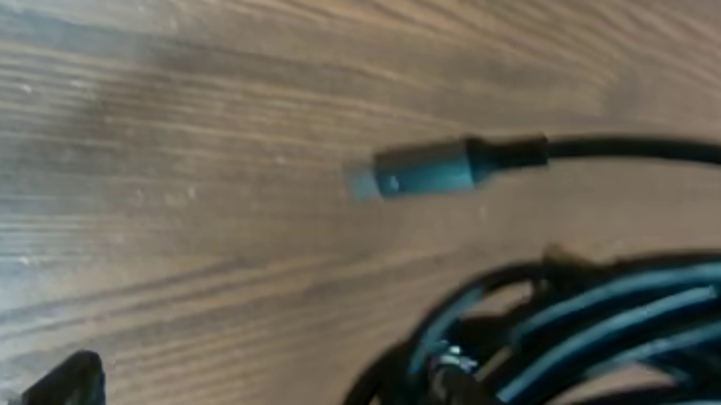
depth excess of the surface at (276,32) over the surface at (2,14) - 6.6 cm
the surface at (714,134) z distance from camera - 53.8 cm
distance from camera to the surface at (217,296) - 28.3 cm
